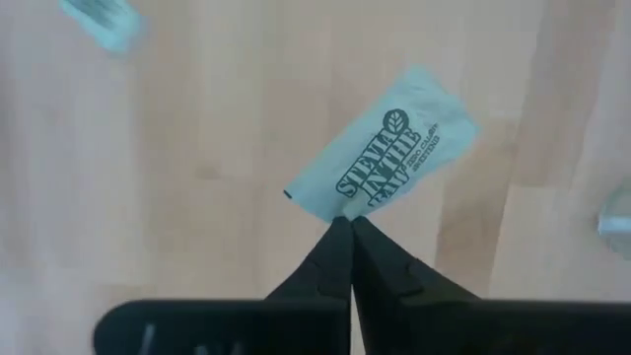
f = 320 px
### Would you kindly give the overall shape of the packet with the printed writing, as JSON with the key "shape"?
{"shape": "rectangular"}

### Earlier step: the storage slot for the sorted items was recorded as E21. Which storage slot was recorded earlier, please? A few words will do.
Slot E21

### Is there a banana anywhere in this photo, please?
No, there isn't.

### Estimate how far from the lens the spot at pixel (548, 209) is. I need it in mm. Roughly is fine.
243

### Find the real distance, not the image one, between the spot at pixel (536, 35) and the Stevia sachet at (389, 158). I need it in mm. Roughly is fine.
187

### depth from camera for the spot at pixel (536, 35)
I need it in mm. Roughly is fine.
215

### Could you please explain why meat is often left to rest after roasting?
Resting helps the meat keep more of its juices when it is sliced.

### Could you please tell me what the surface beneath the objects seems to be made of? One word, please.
Wood

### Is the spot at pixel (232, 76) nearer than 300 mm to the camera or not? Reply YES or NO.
YES

